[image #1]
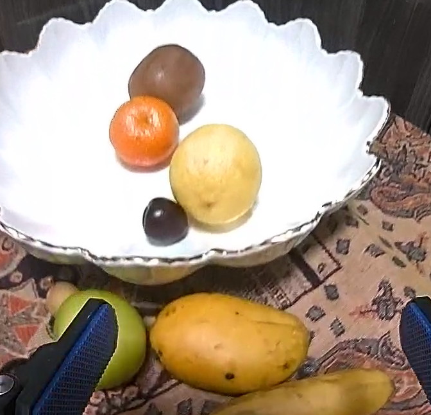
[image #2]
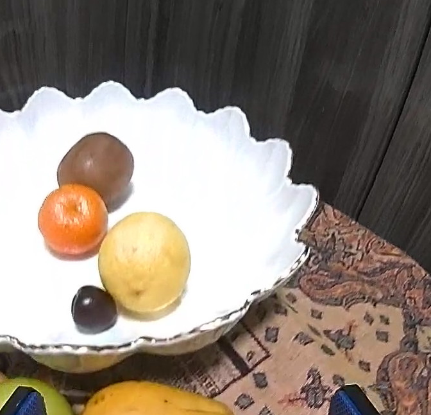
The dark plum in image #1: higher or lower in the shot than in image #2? Higher.
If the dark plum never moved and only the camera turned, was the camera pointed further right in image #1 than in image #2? No.
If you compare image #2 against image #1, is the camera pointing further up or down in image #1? Down.
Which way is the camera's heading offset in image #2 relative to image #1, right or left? Right.
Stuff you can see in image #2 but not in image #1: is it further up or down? Up.
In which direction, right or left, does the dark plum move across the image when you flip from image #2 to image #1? Right.
